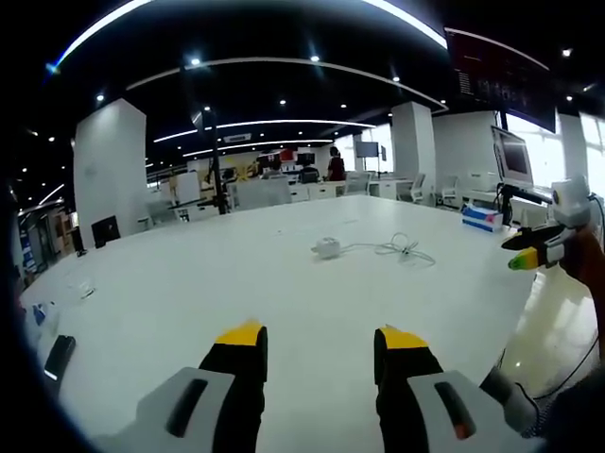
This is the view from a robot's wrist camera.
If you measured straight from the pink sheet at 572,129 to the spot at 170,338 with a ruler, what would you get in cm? I can't answer that: there isn't a pink sheet in the photo.
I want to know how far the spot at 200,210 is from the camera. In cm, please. Roughly 213.3 centimeters from the viewpoint.
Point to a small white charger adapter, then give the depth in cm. 326,248, 40.9 centimeters
